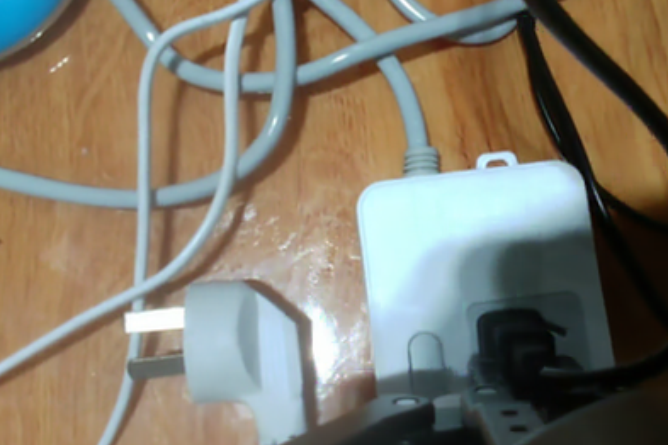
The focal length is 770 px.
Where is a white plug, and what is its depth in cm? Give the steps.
Position in the image: (238, 360)
Edge pixels: (152, 310), (303, 392)
Size in the image = √((303 − 152)² + (392 − 310)²) = 172 px
True size ≈ 5.3 cm
Depth = focal length × true size ÷ size in the image = 770 × 5.3 ÷ 172 = 23.7 cm
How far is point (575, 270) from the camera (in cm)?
22.8
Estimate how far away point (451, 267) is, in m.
0.227
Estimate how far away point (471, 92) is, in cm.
26.6
